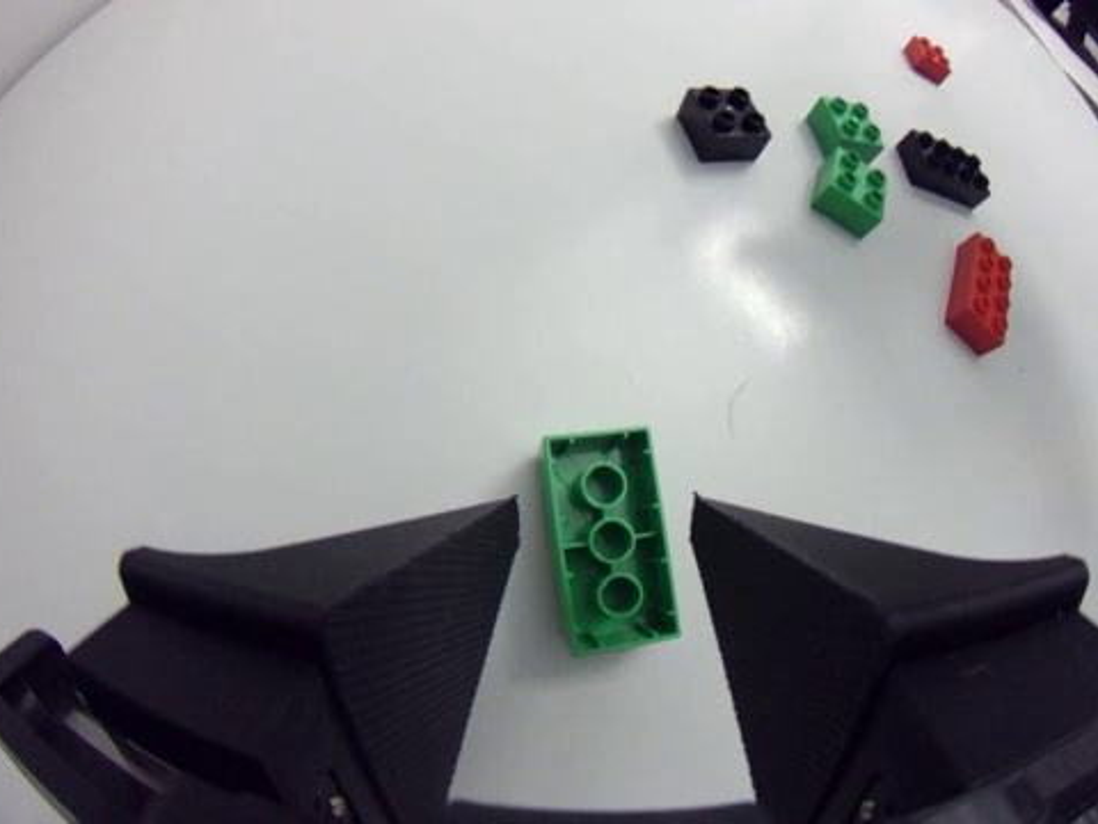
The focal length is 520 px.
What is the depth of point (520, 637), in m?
0.148
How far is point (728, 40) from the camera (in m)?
0.259
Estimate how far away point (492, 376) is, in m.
0.172
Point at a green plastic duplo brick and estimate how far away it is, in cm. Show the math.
Position in the image: (602, 488)
Edge pixels: (554, 547), (663, 530)
Apparent size = √((663 - 554)² + (547 - 530)²) = 110 px
Real size ≈ 3.2 cm
Distance = focal length · real size / apparent size = 520 · 3.2 / 110 = 15.1 cm
